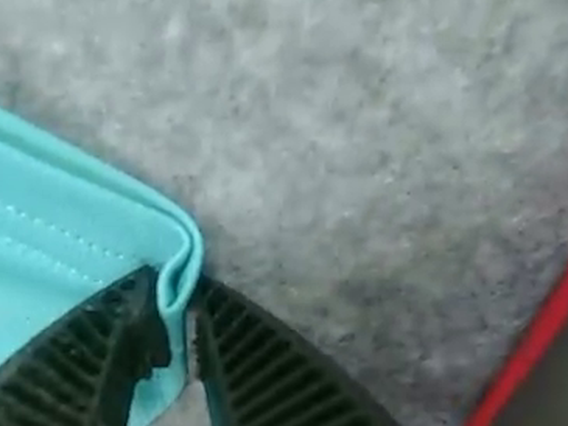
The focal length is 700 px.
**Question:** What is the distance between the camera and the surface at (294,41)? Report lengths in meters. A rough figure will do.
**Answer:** I'd estimate 0.10 meters.

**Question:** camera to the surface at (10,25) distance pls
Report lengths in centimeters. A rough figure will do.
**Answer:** Its depth is about 10 centimeters.

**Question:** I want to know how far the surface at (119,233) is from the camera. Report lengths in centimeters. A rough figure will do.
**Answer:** Somewhere near 11 centimeters.

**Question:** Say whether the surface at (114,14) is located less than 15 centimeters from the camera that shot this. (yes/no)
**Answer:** yes

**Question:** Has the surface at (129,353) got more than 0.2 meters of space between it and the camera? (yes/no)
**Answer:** no

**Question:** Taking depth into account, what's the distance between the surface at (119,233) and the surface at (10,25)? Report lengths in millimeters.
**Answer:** They're about 35 millimeters apart.

